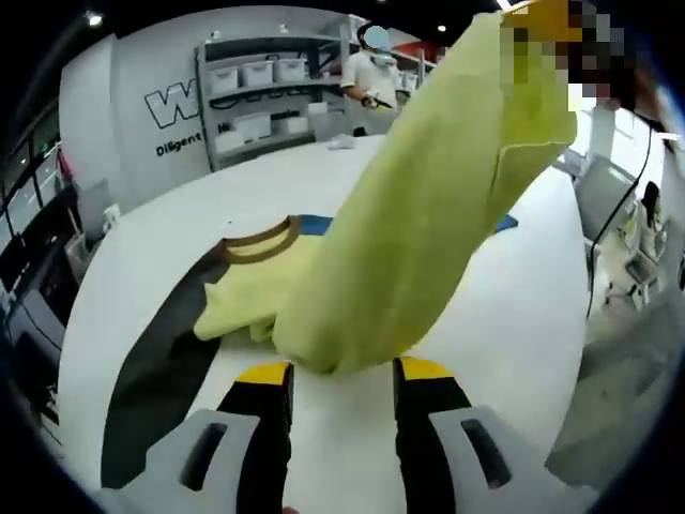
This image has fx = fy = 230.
The camera is separated from pixel 435,258 by 8.6 centimetres.
Of pixel 415,250 and pixel 374,86, the more distant from the viewpoint is pixel 374,86.
Pixel 330,424 lies at roughly 14.2 centimetres from the camera.
In the comparison between pixel 505,375 and pixel 225,414, the closer to the camera is pixel 225,414.
